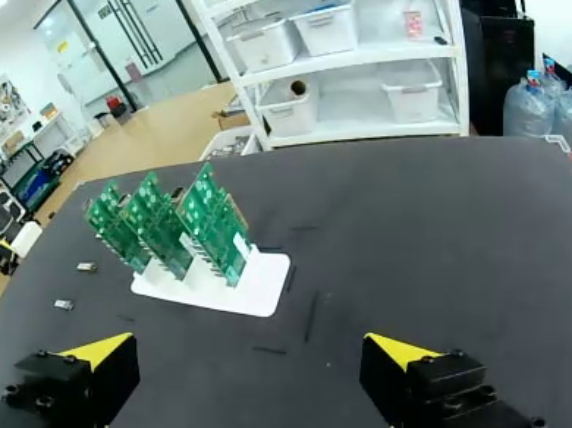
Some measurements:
In camera coordinates, point (138, 96) has a depth of three hundred eighty-five centimetres.
In camera coordinates, point (241, 203) has a depth of forty-six centimetres.
In camera coordinates, point (349, 260) has a depth of thirty-three centimetres.
In camera coordinates, point (170, 31) has a depth of three hundred three centimetres.
In camera coordinates, point (169, 81) has a depth of three hundred sixty centimetres.
In camera coordinates, point (33, 213) has a depth of two hundred seventy-five centimetres.
The depth of point (470, 310) is twenty-four centimetres.
